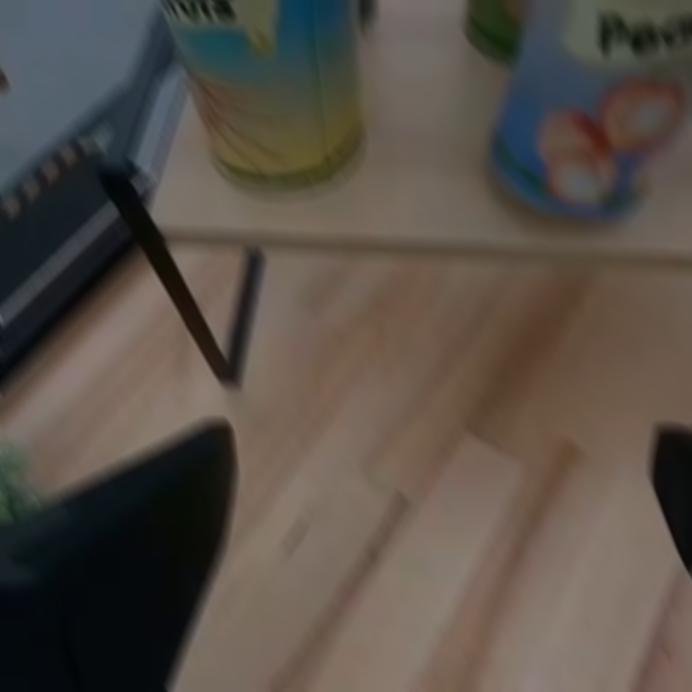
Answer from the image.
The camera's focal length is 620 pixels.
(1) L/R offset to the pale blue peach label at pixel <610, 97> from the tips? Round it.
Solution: 6 cm right
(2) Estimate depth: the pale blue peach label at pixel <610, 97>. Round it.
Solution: 20 cm
